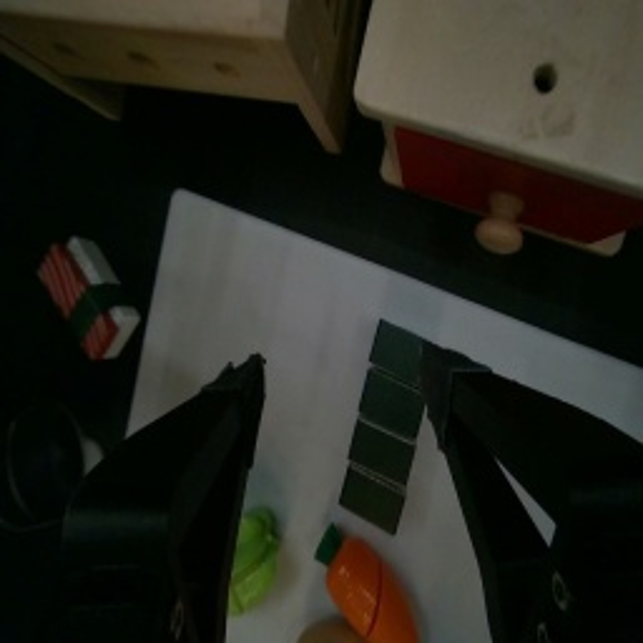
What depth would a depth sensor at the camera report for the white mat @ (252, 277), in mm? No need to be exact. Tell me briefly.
I'd say 317 mm.
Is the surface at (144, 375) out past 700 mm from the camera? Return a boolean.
False
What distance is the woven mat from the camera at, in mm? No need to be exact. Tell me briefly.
I don't see any woven mat in this image.
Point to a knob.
(503, 202)
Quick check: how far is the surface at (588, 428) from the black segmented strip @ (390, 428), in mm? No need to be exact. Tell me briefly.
I get 188 mm.
